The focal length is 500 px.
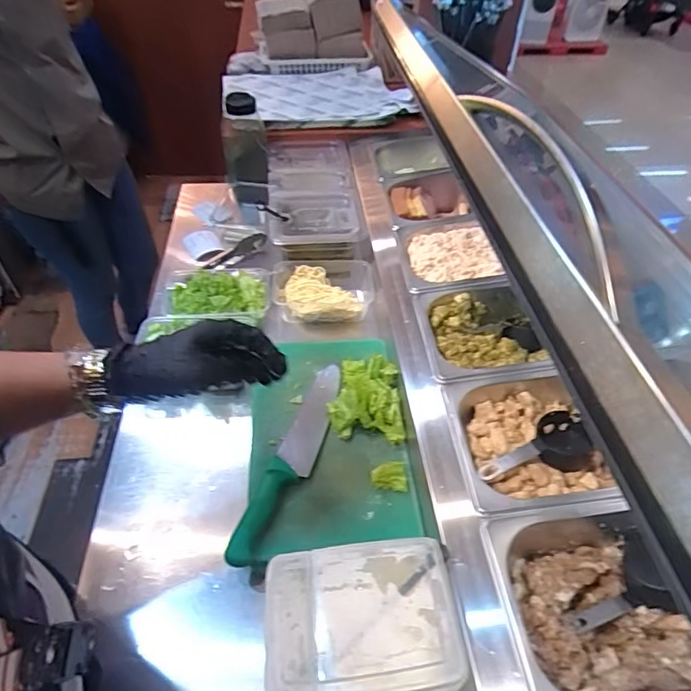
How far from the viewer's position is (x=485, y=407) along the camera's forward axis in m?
0.618

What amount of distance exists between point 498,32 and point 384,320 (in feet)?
2.405

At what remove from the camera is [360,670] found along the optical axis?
40.1 centimetres

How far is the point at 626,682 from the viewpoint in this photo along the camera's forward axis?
0.438m

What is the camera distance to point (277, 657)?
414mm

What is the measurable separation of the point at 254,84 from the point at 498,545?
131.7 cm

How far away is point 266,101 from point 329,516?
40.56 inches

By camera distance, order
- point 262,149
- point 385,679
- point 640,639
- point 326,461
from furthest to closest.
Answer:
1. point 262,149
2. point 326,461
3. point 640,639
4. point 385,679

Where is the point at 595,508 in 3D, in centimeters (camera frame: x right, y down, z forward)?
(24.3, 15.8, 48.5)

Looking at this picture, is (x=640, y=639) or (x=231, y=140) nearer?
(x=640, y=639)

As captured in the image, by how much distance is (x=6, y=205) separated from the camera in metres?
1.184

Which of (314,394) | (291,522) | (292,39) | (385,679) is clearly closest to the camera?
(385,679)

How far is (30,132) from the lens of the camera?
1107mm

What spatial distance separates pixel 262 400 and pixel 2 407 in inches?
13.29

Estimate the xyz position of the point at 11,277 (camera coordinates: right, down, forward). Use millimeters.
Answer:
(-1416, -289, 2115)

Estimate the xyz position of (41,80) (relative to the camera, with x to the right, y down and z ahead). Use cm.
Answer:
(-66.5, -57.8, 108.9)

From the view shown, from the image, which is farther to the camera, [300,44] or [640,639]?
[300,44]

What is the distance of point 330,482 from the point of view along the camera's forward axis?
1.998 ft

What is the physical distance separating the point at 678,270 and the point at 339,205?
4.448 ft

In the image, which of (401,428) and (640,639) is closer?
(640,639)

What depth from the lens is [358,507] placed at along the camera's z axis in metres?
0.588

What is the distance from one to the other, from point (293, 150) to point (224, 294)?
46.6 centimetres

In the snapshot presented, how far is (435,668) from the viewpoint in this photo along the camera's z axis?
1.299 feet
